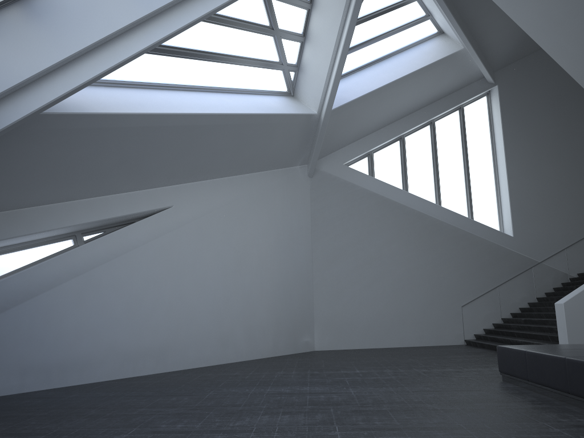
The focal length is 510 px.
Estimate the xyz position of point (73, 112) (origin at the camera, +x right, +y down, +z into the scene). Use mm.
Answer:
(-3669, -1784, 8484)

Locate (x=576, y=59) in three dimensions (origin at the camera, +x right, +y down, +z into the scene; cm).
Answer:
(641, -361, 1140)

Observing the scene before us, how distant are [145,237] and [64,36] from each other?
14.6 ft

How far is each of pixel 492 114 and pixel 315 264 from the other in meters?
9.52

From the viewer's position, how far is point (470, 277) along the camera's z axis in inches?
690

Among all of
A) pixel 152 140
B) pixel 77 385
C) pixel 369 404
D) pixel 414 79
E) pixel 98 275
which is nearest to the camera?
pixel 369 404

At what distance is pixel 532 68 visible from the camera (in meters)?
19.9

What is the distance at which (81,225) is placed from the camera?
32.2 feet

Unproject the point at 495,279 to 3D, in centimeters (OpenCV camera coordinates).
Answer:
(716, 213, 1776)

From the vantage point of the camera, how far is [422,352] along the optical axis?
1419 centimetres

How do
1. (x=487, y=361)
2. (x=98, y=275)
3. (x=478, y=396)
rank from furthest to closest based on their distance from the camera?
(x=487, y=361) > (x=98, y=275) > (x=478, y=396)

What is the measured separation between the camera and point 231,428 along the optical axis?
534cm

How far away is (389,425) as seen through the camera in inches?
210

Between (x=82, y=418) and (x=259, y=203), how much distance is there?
880 cm

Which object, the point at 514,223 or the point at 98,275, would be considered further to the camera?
the point at 514,223

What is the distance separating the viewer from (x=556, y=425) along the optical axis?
5170mm

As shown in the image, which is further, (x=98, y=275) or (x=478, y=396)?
(x=98, y=275)

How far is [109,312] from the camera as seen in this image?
9754mm

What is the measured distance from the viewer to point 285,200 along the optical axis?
1537cm

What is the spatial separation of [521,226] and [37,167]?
1608 centimetres

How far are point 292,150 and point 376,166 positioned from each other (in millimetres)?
4087

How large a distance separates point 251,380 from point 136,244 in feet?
12.2

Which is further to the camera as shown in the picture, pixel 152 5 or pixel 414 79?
pixel 414 79
